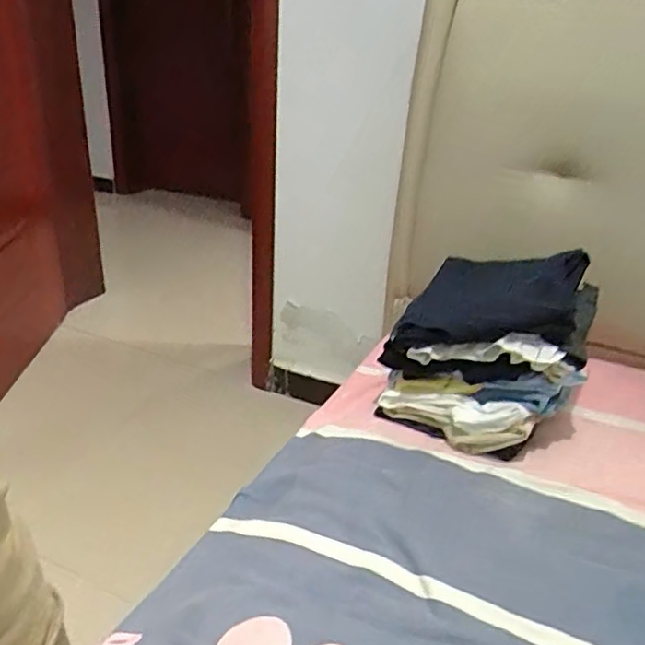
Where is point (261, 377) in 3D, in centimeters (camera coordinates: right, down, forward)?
(-19.0, 17.0, 193.8)

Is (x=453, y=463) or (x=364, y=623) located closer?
(x=364, y=623)

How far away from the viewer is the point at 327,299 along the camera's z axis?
1.792 meters

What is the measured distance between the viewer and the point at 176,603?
2.338 feet

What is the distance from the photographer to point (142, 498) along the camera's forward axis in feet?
7.326

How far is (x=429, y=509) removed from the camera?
83.3 cm

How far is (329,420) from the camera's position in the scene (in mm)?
1070

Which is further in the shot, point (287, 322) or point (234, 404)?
point (234, 404)

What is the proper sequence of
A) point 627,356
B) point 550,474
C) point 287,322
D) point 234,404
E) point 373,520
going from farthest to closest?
point 234,404
point 287,322
point 627,356
point 550,474
point 373,520

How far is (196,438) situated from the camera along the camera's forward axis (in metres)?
2.189

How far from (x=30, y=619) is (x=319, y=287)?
152.1 cm

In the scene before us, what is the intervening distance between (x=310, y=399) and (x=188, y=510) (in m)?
0.683

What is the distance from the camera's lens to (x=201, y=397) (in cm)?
215.0

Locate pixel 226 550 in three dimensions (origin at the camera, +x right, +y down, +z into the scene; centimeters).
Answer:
(-12.0, 28.5, 78.1)

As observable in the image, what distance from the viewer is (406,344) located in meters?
0.933

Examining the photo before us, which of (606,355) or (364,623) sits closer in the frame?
(364,623)

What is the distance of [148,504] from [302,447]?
4.777 ft

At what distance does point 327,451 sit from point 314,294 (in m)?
0.881

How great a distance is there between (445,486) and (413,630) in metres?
0.247

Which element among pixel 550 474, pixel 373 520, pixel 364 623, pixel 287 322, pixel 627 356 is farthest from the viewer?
pixel 287 322

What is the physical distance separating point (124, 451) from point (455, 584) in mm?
1753

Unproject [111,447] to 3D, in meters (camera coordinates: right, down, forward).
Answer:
(-0.766, 0.452, 2.262)

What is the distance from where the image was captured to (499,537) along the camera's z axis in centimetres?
79.6
